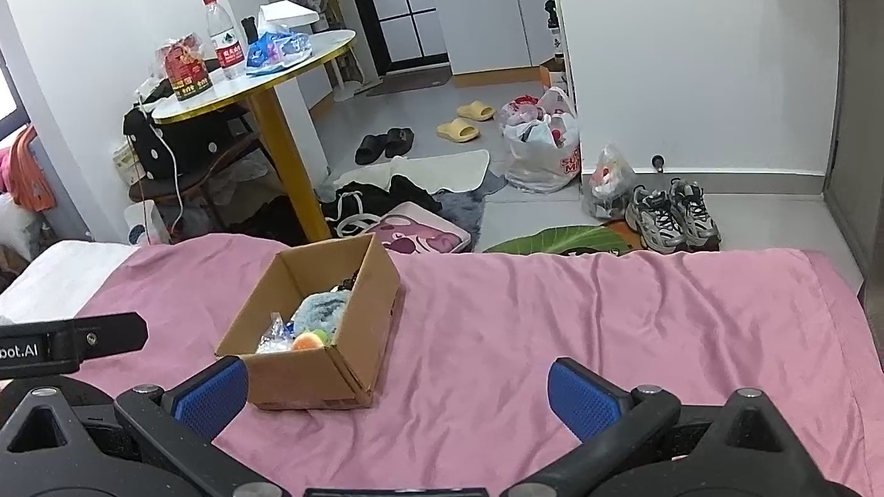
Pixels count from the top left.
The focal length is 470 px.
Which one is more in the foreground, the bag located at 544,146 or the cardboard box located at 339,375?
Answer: Looks like the cardboard box.
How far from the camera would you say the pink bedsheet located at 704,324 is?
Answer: Maybe 40.0 cm.
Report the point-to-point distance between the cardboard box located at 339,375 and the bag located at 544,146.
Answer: Estimated: 116.0 cm.
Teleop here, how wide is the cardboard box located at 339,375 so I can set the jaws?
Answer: That'd be about 18.4 cm.
